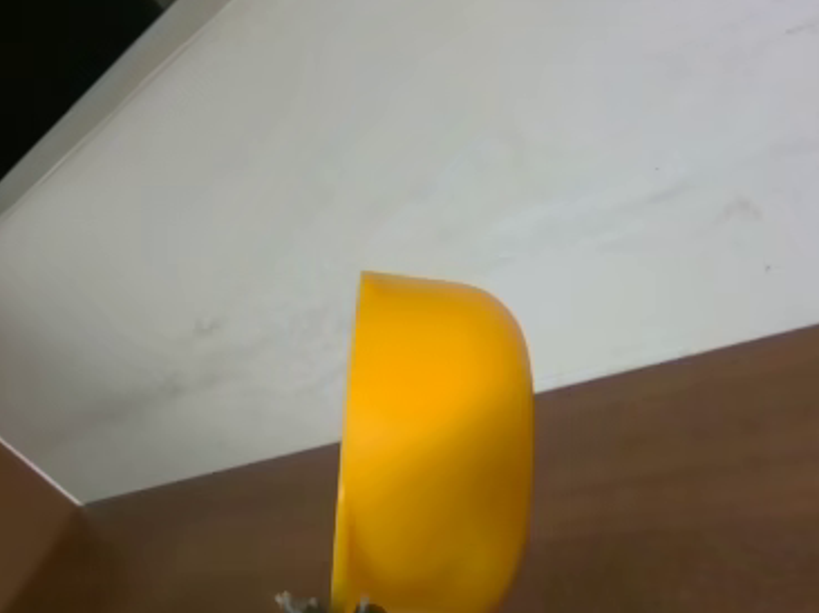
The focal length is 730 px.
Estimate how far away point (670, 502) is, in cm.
43.2
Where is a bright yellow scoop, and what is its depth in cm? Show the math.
Pixel: (437, 439)
Endpoints: (344, 446), (531, 463)
Apparent size = sqrt((531 - 344)^2 + (463 - 446)^2) = 188 px
True size ≈ 2.9 cm
Distance from the camera = focal length * true size / apparent size = 730 * 2.9 / 188 = 11.3 cm
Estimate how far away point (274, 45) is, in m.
0.470
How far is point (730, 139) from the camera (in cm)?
40.5
